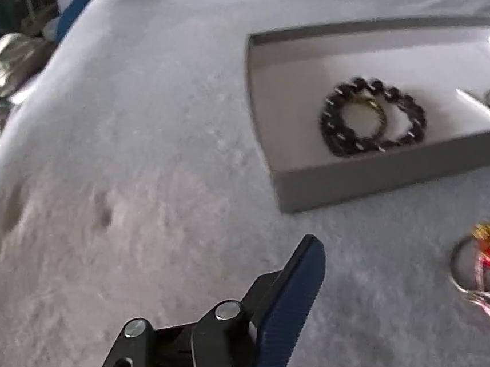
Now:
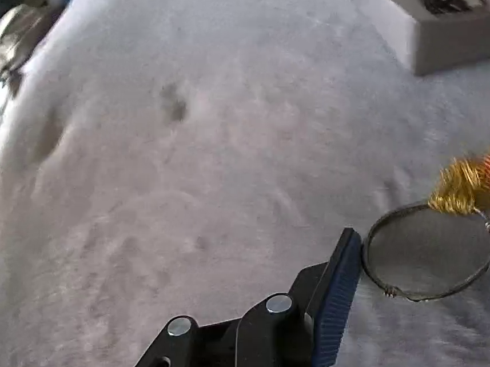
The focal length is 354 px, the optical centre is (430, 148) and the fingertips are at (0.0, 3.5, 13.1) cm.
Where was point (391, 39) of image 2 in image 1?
[270, 175]
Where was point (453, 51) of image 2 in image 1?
[322, 192]
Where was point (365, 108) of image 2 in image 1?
[237, 244]
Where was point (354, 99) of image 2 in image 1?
[231, 233]
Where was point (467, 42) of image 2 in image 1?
[337, 183]
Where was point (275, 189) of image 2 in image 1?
[159, 307]
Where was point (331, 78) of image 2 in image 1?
[219, 208]
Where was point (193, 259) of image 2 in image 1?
[101, 345]
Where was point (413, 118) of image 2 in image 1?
[274, 258]
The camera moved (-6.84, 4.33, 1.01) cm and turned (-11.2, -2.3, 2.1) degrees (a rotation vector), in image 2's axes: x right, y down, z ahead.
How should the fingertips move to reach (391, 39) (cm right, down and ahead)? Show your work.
Match in image 1: (270, 175)
Lens distortion: too large to triangulate
Estimated depth ≈ 20.0 cm
Right of the camera ≈ -2.3 cm
Down from the camera ≈ -6.5 cm
From the fingertips = (right, down, depth) - fingertips = (-2.3, -6.5, 20.0) - (0.0, 3.5, 13.1) = (-2.3, -10.0, 6.9) cm
If I closed now, would that point be between the fingertips? no
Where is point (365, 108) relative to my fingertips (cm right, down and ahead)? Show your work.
Match in image 1: (237, 244)
Lens distortion: too large to triangulate
Estimated depth ≈ 17.6 cm
Right of the camera = (x - centre x) · depth / focal length = (365 - 430) · 17.6 / 354 = -3.2 cm
Down from the camera = (y - centre y) · depth / focal length = (108 - 148) · 17.6 / 354 = -2.0 cm
From the fingertips = (right, down, depth) - fingertips = (-3.2, -2.0, 17.6) - (0.0, 3.5, 13.1) = (-3.2, -5.5, 4.5) cm
If I closed now, would that point be between the fingertips? no
